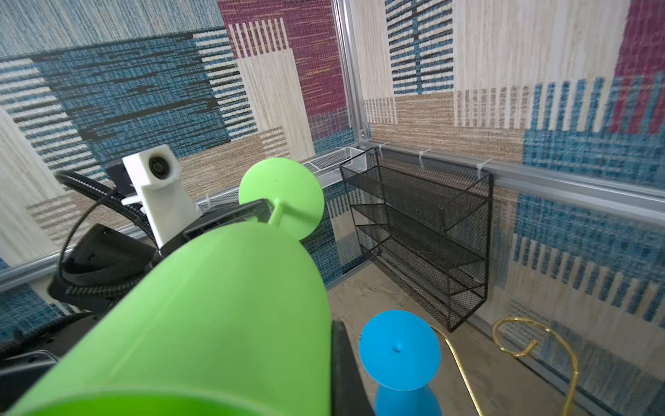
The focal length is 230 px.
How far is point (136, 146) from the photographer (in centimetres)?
49.3

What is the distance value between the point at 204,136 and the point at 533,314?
796 millimetres

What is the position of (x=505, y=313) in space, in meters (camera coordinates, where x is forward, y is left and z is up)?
(0.532, -0.403, -0.228)

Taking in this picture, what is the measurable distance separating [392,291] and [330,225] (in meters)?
0.274

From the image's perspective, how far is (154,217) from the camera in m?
0.204

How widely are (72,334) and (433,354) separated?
0.376 m

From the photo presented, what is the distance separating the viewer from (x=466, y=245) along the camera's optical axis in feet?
1.754

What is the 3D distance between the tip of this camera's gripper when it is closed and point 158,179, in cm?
19.5

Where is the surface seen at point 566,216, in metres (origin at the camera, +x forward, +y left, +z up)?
(0.369, -0.377, -0.016)

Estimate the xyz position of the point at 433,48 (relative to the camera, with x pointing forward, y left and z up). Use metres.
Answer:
(0.438, -0.196, 0.275)

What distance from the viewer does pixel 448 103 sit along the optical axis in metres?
0.459

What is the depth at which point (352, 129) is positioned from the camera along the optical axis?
728 mm

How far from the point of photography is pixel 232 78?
0.540 metres

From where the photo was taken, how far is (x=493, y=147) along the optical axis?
0.420m

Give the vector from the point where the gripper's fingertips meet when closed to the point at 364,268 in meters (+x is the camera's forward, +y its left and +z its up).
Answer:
(0.724, -0.125, -0.155)

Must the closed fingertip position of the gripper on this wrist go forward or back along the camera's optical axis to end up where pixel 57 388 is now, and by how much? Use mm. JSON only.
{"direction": "back", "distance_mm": 49}

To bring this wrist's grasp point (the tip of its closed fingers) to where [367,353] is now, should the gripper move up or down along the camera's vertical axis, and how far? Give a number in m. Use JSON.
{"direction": "down", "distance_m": 0.085}

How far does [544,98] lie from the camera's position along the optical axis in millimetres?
331

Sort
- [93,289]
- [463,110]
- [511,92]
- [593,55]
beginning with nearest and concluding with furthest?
[93,289] < [593,55] < [511,92] < [463,110]

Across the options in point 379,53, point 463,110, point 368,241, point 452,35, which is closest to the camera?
point 452,35

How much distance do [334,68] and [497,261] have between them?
0.600 m

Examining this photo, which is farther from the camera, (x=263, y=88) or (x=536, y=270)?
(x=263, y=88)

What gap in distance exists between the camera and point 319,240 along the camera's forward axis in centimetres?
79.0

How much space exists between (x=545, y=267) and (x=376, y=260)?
0.444m

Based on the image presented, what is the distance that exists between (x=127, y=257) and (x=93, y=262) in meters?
0.024

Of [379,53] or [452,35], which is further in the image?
[379,53]
